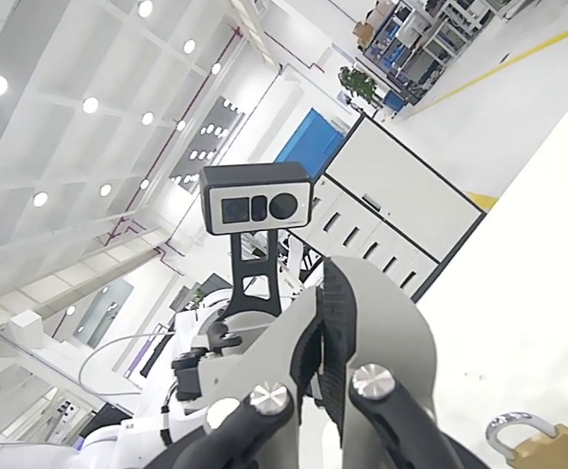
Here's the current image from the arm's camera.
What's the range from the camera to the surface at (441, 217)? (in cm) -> Around 208.0cm.
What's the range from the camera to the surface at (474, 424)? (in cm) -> Around 32.5cm.
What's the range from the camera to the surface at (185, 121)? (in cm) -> Around 670.2cm.
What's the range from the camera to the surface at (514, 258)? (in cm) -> Around 43.1cm.
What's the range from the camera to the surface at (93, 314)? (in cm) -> Around 621.2cm.
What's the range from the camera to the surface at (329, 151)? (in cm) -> Around 210.4cm.
